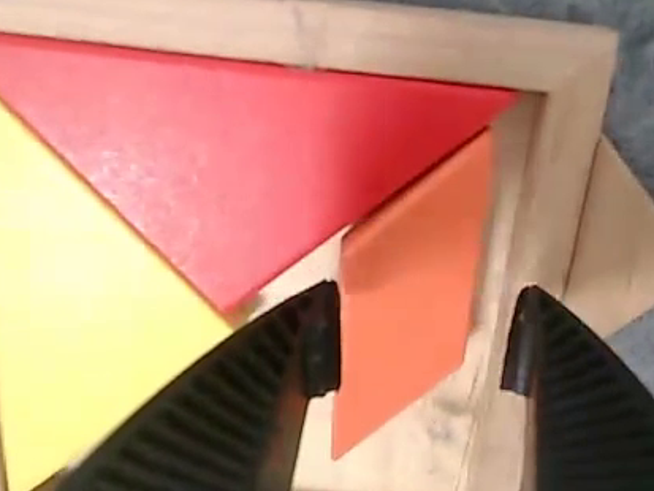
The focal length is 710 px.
the tray at pixel (x=276, y=10) ↔ the plain wood-coloured triangle at pixel (x=631, y=258) distance: 8 cm
sensor-to-tray at pixel (x=276, y=10) distance: 11 cm
range the orange parallelogram at pixel (x=409, y=290) to the red triangle at pixel (x=228, y=146): 4 cm
the red triangle at pixel (x=228, y=146) distance to camera: 12 cm
depth to the orange parallelogram at pixel (x=409, y=290): 13 cm
the plain wood-coloured triangle at pixel (x=631, y=258) observed depth: 13 cm
closer: pixel (x=13, y=263) or pixel (x=580, y=189): pixel (x=580, y=189)
pixel (x=130, y=124) camera distance: 13 cm
